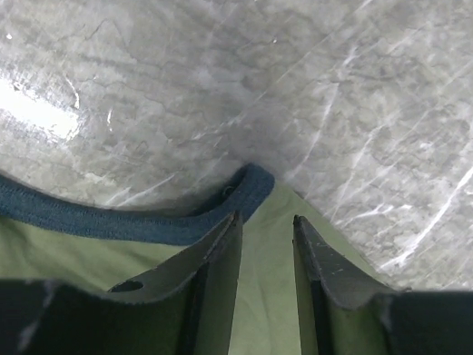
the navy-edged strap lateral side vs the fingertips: Left
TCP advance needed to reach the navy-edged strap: 7 millimeters
